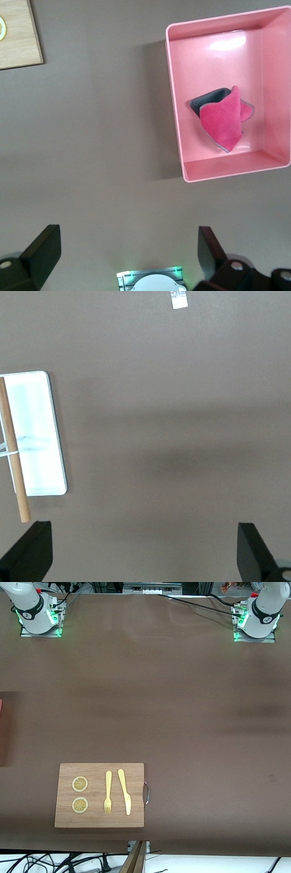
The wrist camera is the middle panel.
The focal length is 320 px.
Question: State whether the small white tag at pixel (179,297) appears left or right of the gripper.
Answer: Looks like right.

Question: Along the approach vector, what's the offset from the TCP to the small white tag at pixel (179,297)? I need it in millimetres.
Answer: That'd be 373 mm.

